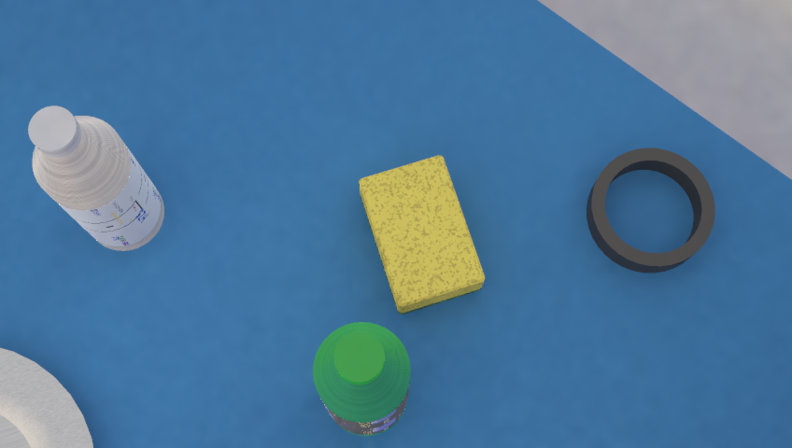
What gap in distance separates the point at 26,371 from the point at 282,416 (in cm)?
19.7

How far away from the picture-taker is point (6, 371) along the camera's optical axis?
822mm

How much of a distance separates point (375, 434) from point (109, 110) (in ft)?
1.129

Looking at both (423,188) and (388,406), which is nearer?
(388,406)

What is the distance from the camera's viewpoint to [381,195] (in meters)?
0.836

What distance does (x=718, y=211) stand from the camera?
0.871 meters

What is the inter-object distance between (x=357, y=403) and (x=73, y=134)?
0.246 metres

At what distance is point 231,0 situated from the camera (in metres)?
0.919

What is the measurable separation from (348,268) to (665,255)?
0.247 meters

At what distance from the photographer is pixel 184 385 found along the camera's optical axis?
832mm

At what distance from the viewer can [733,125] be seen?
3.883ft

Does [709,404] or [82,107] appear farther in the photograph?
[82,107]

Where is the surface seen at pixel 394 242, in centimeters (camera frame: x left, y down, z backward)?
(0.1, 1.4, -82.6)

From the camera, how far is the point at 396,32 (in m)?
0.912

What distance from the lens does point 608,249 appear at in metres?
0.846

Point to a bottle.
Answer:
[362,377]

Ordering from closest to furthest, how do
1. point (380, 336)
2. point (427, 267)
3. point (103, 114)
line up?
1. point (380, 336)
2. point (427, 267)
3. point (103, 114)

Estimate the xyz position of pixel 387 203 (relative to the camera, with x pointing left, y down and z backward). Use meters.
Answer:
(0.007, -0.015, -0.834)
